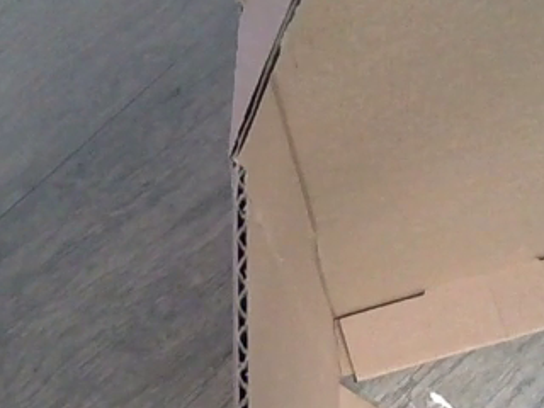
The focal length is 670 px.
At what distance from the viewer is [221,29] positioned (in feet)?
1.214

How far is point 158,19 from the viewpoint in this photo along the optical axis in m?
0.377

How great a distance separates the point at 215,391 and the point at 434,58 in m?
0.202

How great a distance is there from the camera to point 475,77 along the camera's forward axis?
0.153 m

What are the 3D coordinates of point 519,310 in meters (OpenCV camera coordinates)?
(0.105, 0.046, 0.285)

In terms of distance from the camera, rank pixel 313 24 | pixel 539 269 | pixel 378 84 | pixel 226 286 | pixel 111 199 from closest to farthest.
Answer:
pixel 313 24 → pixel 378 84 → pixel 539 269 → pixel 226 286 → pixel 111 199

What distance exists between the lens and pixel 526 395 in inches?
11.23

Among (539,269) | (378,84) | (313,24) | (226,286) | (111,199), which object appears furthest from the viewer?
(111,199)

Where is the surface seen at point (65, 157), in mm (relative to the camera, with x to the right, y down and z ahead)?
(-109, -24, 351)

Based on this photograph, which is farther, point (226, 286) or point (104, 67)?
point (104, 67)

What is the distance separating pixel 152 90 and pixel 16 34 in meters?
0.092

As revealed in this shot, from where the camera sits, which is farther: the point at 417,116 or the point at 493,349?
the point at 493,349

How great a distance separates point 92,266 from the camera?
32.7cm

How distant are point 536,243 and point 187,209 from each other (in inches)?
6.33

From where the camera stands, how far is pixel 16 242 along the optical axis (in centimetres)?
33.6

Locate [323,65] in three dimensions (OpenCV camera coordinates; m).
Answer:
(0.010, -0.027, 0.137)

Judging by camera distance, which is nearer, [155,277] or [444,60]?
[444,60]

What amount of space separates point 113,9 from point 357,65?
277 millimetres

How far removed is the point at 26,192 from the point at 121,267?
6.9cm

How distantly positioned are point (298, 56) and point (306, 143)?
0.031 metres

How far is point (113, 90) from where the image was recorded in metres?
0.363

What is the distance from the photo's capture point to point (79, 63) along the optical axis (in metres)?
0.372

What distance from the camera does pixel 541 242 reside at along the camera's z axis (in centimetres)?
26.7
